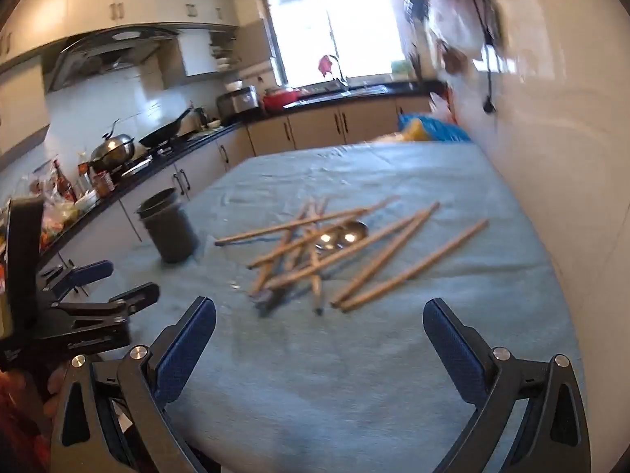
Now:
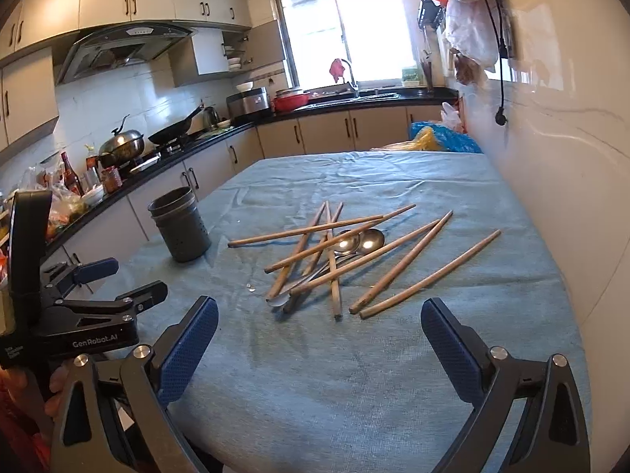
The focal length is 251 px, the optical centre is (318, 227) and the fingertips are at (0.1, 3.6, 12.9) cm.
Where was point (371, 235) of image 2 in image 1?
[354, 228]
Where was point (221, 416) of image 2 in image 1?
[205, 411]
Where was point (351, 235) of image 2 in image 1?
[334, 229]
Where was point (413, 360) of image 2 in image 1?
[395, 353]
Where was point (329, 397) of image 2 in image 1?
[308, 391]
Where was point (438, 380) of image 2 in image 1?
[421, 373]
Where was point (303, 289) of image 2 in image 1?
[285, 284]
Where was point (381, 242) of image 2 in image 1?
[364, 235]
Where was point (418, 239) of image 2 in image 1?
[402, 231]
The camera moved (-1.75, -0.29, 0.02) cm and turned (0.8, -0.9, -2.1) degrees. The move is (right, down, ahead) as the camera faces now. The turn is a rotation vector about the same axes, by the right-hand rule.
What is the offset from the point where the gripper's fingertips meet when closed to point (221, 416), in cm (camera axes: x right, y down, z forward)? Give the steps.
Same point in image 1: (205, 411)
Lens distortion: too large to triangulate
Depth ≈ 15.0 cm
Right of the camera ≈ -7.9 cm
Down from the camera ≈ 15.4 cm
From the fingertips = (right, down, depth) − fingertips = (-7.9, 15.4, 15.0) − (0.1, 3.6, 12.9) = (-8.0, 11.8, 2.1) cm
Between the fingers? no
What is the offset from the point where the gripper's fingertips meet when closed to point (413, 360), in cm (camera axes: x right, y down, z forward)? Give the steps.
Same point in image 1: (395, 353)
Lens distortion: too large to triangulate
Depth ≈ 17.4 cm
Right of the camera ≈ 7.8 cm
Down from the camera ≈ 10.9 cm
From the fingertips = (right, down, depth) − fingertips = (7.8, 10.9, 17.4) − (0.1, 3.6, 12.9) = (7.7, 7.3, 4.5) cm
Between the fingers? no
